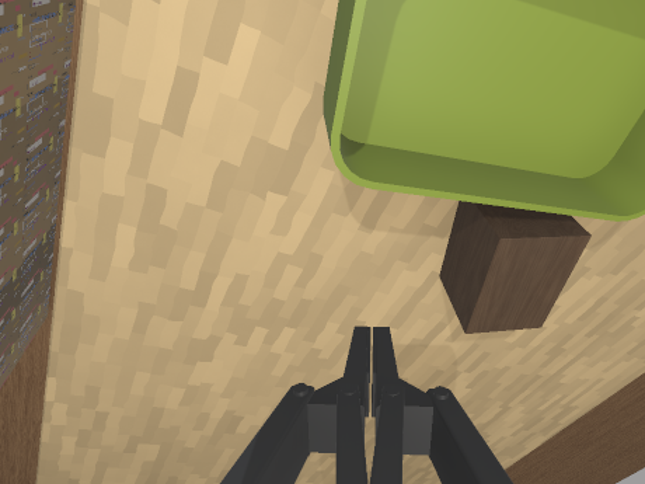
Query: What's the camera depth reading for point (82, 190)? I need it in centimetres. Just the number.
Result: 24.7
Query: What's the depth to point (142, 216)? I need it in centimetres. Just the number.
Result: 26.0
Query: How far is point (328, 467) from me, looking through this camera? I need it in centimetres. Just the number.
Result: 51.6
Query: Which of these is closer to the viewer: the bin seen at (555, 51) or point (348, 251)?
Result: bin seen at (555, 51)
Query: What's the range from the camera to the block seen at (508, 265)? I need it in centimetres. Just the number.
Result: 22.2
Query: For point (473, 284) and point (239, 14), whose distance to the camera is larger?
Result: point (473, 284)
Query: Point (166, 138) — depth? I need it in centimetres. Just the number.
Result: 23.0
